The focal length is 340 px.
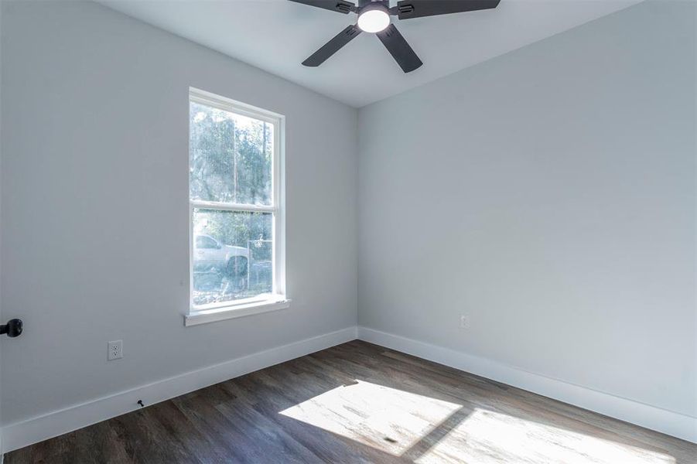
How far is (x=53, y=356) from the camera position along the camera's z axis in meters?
2.04

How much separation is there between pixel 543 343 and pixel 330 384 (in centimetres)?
170

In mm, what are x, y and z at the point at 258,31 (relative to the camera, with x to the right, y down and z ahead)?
(-657, -1469, 2484)

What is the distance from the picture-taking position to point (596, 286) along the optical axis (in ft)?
7.79

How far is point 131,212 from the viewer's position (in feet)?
7.68

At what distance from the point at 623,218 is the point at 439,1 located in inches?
72.2

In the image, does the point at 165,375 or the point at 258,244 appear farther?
the point at 258,244

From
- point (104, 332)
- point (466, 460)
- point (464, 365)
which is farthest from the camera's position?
point (464, 365)

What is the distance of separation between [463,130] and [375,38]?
114cm

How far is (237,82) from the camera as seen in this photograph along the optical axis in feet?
9.52

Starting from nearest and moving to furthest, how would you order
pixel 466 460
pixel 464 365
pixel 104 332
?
pixel 466 460
pixel 104 332
pixel 464 365

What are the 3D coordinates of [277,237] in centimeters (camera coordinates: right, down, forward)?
(-69, 6, 329)

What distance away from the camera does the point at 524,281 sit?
272 centimetres

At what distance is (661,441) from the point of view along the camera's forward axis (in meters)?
2.03

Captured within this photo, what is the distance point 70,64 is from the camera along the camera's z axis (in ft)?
6.91

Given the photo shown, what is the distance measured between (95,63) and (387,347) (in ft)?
11.3

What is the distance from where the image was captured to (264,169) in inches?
126

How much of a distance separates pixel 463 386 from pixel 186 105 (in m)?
3.10

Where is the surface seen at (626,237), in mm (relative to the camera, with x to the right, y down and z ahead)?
(1850, 33, 2262)

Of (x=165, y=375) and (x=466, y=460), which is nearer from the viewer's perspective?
(x=466, y=460)

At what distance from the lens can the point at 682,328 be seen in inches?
81.5

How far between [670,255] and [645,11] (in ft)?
5.17

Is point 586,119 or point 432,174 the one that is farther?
point 432,174
